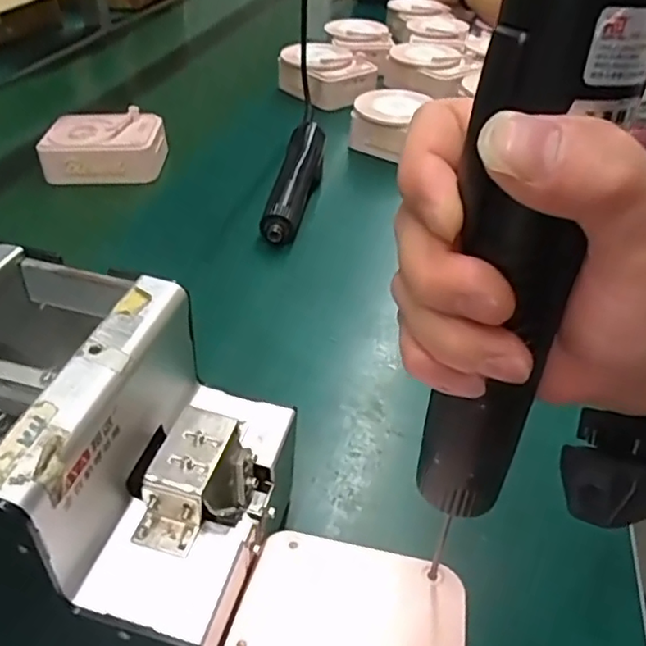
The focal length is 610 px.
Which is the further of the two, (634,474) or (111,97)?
(111,97)

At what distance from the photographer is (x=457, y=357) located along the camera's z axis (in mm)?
185

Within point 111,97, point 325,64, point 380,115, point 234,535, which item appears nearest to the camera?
point 234,535

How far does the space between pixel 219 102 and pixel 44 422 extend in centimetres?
102.7

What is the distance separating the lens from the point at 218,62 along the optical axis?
1062 mm

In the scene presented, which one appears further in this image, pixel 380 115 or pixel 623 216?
pixel 380 115

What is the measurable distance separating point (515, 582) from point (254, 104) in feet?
3.221

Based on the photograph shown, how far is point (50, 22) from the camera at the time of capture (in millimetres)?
1127

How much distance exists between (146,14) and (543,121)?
4.207 ft

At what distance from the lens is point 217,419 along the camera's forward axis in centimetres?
27.6

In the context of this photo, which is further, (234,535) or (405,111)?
(405,111)

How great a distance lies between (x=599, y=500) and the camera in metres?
0.235

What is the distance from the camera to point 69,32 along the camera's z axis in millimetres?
1152

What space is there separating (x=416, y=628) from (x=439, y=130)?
204mm

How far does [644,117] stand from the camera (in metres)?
1.013

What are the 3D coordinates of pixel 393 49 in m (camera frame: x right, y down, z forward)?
(0.106, -0.411, 0.911)

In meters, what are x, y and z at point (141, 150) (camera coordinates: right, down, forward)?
(-0.198, -0.188, 0.661)

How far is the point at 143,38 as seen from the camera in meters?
1.229

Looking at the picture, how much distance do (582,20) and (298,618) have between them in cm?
24.3

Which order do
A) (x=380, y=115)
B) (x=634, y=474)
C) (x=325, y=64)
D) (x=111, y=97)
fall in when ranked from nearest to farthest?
(x=634, y=474)
(x=380, y=115)
(x=325, y=64)
(x=111, y=97)

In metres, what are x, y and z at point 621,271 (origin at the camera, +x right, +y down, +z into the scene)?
(0.077, -0.013, 0.157)

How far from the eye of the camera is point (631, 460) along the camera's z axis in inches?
9.05

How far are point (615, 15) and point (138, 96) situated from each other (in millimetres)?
1132
